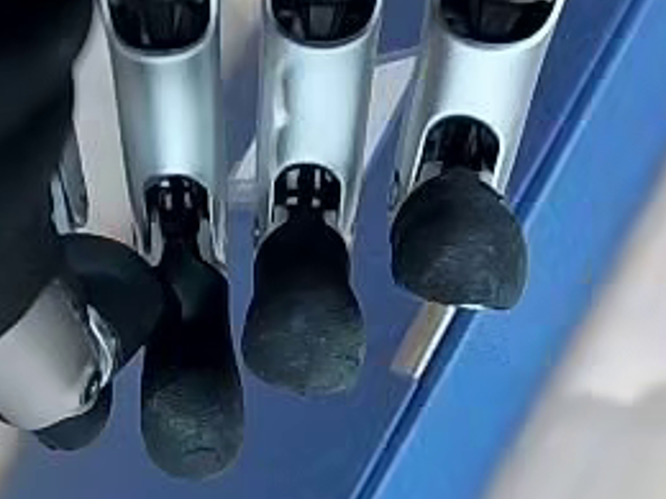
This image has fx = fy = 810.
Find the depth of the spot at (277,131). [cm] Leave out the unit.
13.9

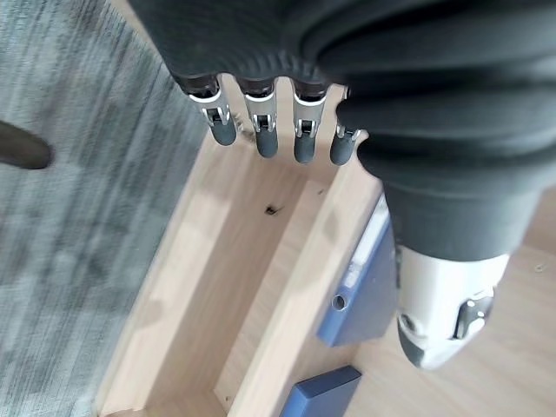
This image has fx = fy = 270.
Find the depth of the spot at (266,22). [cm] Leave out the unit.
6.4

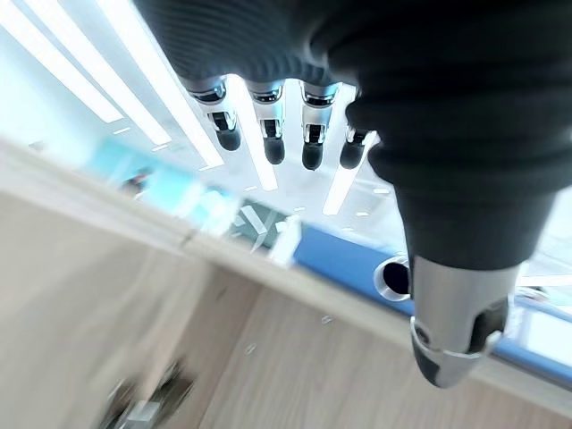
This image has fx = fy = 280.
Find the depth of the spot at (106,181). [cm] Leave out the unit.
27.1

